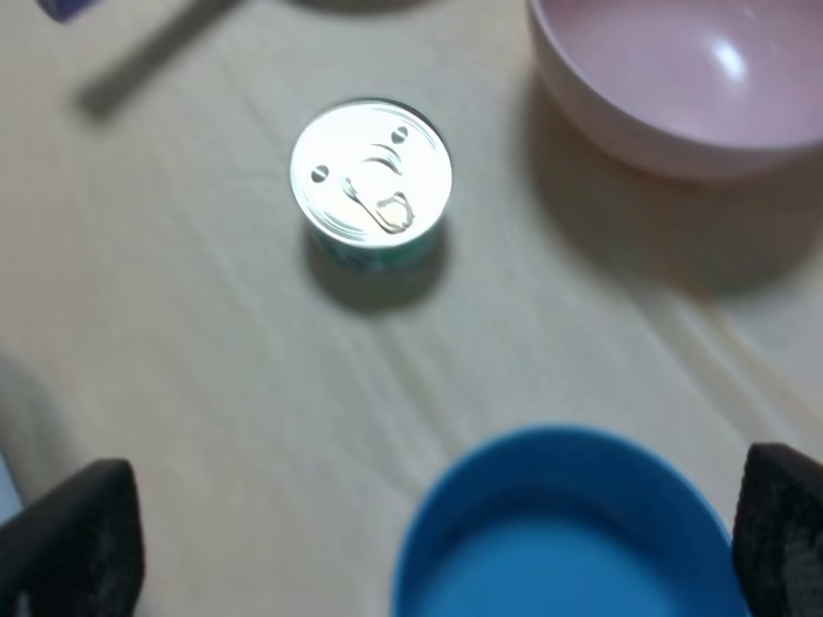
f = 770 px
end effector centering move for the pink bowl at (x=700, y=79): right 13 cm, up 4 cm
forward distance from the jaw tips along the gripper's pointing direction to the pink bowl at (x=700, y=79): 28 cm
